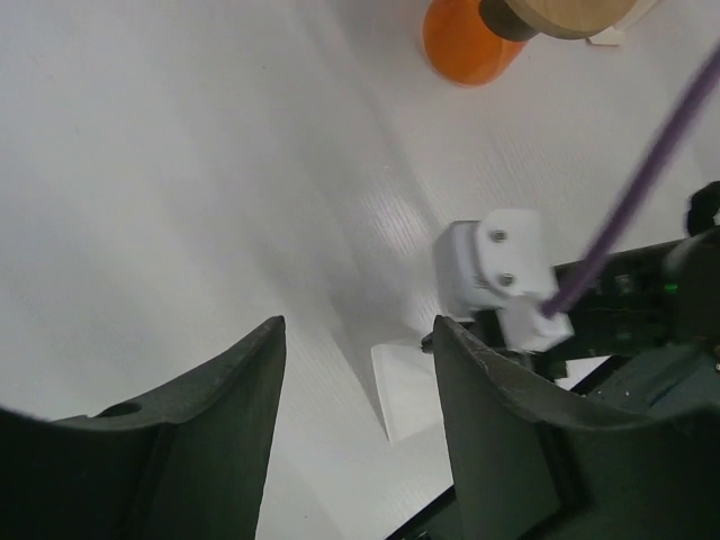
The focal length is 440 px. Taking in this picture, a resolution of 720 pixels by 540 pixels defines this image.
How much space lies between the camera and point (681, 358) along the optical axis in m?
0.490

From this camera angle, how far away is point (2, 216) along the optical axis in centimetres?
30.8

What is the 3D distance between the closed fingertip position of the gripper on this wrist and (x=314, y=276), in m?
0.227

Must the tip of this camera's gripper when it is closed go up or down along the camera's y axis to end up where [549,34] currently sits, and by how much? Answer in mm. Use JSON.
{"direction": "up", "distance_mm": 170}

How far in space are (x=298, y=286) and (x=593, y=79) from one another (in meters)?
0.368

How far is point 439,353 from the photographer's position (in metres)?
0.141

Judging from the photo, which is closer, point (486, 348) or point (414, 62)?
point (486, 348)

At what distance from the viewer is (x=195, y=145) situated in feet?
1.125

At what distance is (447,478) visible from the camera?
1.363 ft

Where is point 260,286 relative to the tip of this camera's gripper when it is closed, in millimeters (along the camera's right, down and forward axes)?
(-83, -7, 211)

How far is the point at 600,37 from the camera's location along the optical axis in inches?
17.48

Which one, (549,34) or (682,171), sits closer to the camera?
(549,34)

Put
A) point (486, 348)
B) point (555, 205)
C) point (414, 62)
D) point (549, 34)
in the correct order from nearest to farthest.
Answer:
point (486, 348) → point (549, 34) → point (414, 62) → point (555, 205)

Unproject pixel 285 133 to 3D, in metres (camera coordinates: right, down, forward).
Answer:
(-0.065, -0.115, 0.362)

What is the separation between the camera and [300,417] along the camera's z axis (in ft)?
1.224

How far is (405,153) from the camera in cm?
39.2

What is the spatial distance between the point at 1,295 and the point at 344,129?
0.938 ft

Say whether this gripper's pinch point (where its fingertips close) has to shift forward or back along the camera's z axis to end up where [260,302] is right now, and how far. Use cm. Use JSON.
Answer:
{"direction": "forward", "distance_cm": 21.1}

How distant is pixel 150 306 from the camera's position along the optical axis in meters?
0.337

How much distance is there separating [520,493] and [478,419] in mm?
25

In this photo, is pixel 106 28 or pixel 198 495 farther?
pixel 106 28

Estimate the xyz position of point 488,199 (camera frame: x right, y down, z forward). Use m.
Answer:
(0.119, -0.070, 0.418)

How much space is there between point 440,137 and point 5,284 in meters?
0.363

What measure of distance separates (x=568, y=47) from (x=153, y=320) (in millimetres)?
464

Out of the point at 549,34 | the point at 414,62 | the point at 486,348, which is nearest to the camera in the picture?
the point at 486,348

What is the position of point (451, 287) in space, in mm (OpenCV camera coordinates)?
(39, 6, 197)
